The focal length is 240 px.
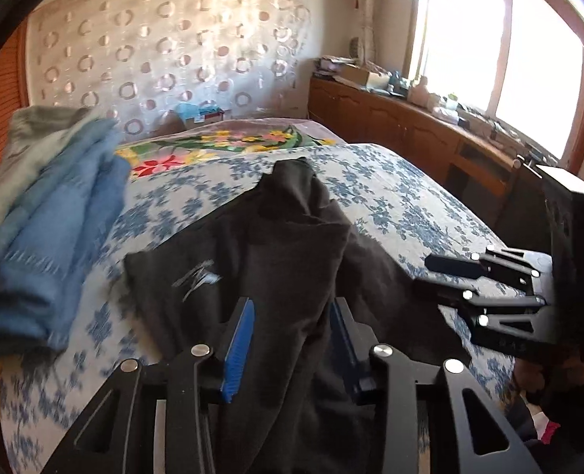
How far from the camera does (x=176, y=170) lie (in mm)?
334

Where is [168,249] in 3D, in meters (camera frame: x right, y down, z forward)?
(-0.117, 0.011, 0.212)

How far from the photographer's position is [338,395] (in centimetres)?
13.1

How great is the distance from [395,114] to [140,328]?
1.689 metres

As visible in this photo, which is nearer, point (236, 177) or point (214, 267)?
point (214, 267)

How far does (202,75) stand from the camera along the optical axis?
1.536 m

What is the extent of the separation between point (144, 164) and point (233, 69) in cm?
125.7

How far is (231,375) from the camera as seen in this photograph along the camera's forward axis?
0.232 ft

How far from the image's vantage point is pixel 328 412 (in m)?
0.123

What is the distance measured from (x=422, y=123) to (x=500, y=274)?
1420 millimetres

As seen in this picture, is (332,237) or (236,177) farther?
(236,177)

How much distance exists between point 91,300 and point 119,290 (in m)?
0.033

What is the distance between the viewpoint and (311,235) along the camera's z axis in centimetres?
20.2

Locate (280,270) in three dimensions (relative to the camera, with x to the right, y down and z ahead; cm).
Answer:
(-0.9, 2.6, 18.8)

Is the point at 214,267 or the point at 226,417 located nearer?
the point at 226,417

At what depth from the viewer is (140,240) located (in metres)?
0.223

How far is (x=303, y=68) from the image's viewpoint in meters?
1.822

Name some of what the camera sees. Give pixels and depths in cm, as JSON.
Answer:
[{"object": "wooden cabinet", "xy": [417, 130], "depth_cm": 126.4}, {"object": "blue-flowered bedspread", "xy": [397, 201], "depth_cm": 31.9}, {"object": "floral pillow", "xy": [226, 141], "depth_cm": 110.0}]
